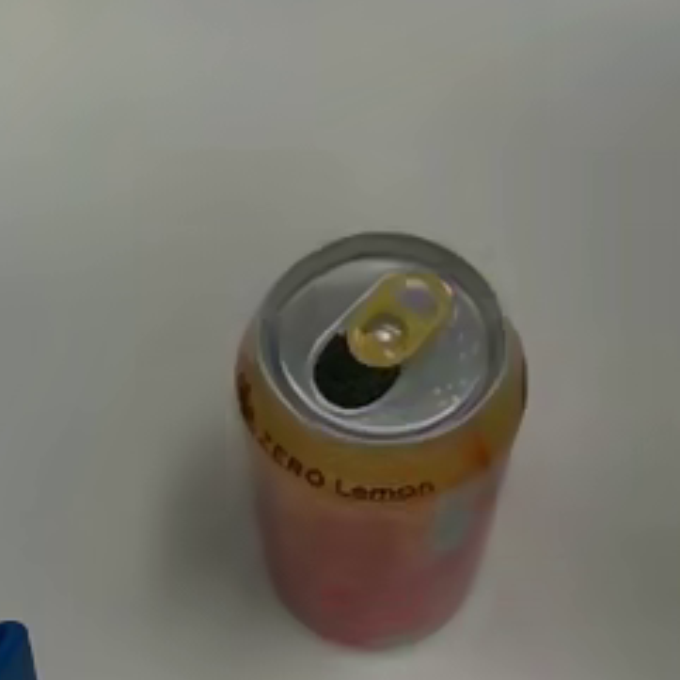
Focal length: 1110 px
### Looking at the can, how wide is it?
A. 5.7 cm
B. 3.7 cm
A

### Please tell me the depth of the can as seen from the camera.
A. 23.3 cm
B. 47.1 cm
A

